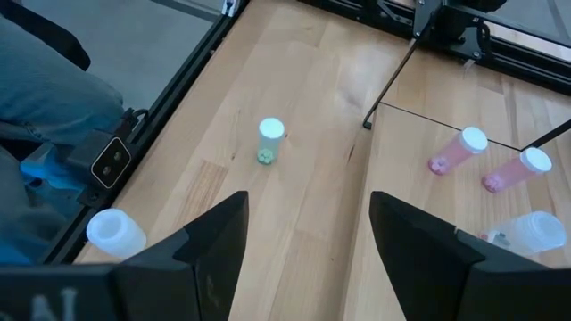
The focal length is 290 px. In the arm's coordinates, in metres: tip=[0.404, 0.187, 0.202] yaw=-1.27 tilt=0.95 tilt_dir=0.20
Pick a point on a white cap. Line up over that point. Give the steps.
White cap: pixel (533, 159)
Where the gripper would land: (265, 295)
Error right in the image ≈ 0.254 m
Error up in the image ≈ 0.113 m
Image right, in the arm's axes = (cos(yaw), sin(yaw)) = (cos(-1.27), sin(-1.27)) = (0.296, -0.955)
Image up, in the arm's axes = (-sin(yaw), cos(yaw)) = (0.955, 0.296)
Move = error right × image right + error up × image up = 0.254 × (0.296, -0.955) + 0.113 × (0.955, 0.296) = (0.183, -0.209) m
New position = tip + move = (0.404, 0.187) + (0.183, -0.209) = (0.587, -0.022) m
Length of the move = √(0.183² + (-0.209)²) = 0.278 m
Lined up before the move (within 0.02 m)? 0.278 ≥ 0.02, so no
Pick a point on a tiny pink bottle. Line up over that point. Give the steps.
Tiny pink bottle: pixel (467, 145)
Where the gripper would land: (265, 295)
Error right in the image ≈ 0.185 m
Error up in the image ≈ 0.123 m
Image right, in the arm's axes = (cos(yaw), sin(yaw)) = (cos(-1.27), sin(-1.27)) = (0.296, -0.955)
Image up, in the arm's axes = (-sin(yaw), cos(yaw)) = (0.955, 0.296)
Move = error right × image right + error up × image up = 0.185 × (0.296, -0.955) + 0.123 × (0.955, 0.296) = (0.172, -0.140) m
New position = tip + move = (0.404, 0.187) + (0.172, -0.140) = (0.576, 0.047) m
Length of the move = √(0.172² + (-0.140)²) = 0.222 m
Lined up before the move (within 0.02 m)? 0.222 ≥ 0.02, so no
